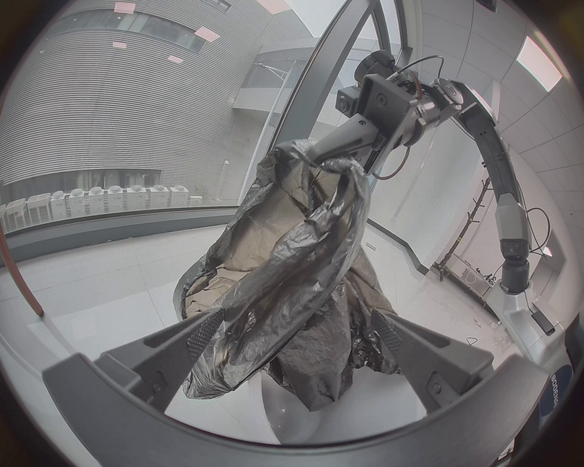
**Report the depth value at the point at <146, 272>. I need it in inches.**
13.2 inches

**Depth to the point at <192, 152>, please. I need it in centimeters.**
50.2 centimeters

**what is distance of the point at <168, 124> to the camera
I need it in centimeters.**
37.9 centimeters

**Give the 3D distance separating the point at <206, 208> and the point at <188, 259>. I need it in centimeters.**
30.3 centimeters

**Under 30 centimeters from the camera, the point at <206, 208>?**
No

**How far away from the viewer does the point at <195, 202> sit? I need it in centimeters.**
62.3 centimeters

